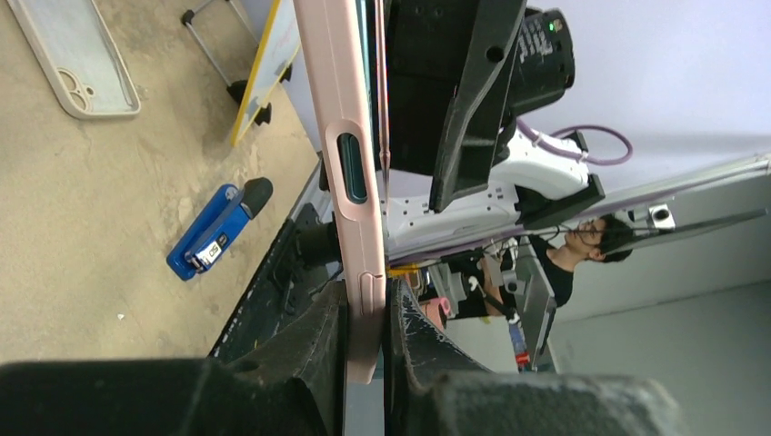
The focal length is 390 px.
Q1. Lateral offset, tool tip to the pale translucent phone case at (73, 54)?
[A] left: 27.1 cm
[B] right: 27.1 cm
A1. A

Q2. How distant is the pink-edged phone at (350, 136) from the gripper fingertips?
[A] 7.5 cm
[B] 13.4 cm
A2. A

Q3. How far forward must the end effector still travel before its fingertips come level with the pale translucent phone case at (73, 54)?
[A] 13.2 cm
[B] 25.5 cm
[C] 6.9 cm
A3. B

